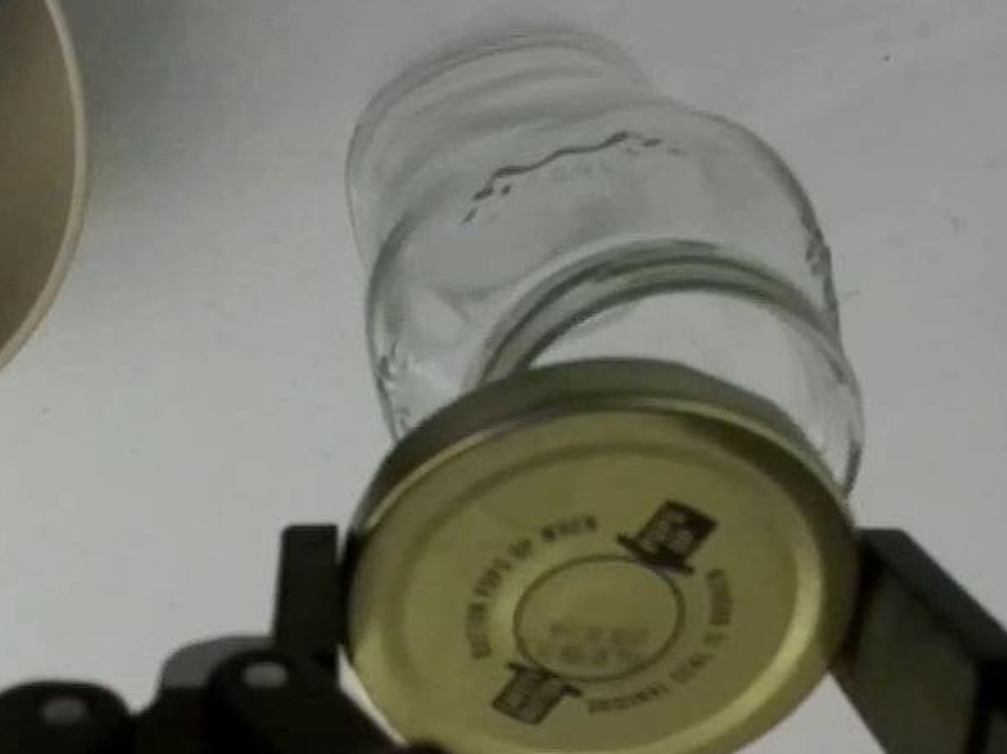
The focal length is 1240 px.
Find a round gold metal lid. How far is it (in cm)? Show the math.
Pixel: (600, 551)
Endpoints: (351, 575), (855, 575)
Size in pixels = 855 - 351 = 504 px
Real size: about 6.1 cm
Distance = focal length * real size / size in pixels = 1240 * 6.1 / 504 = 15.0 cm
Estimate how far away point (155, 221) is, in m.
0.333
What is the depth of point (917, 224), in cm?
34.3
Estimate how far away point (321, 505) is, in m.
0.372
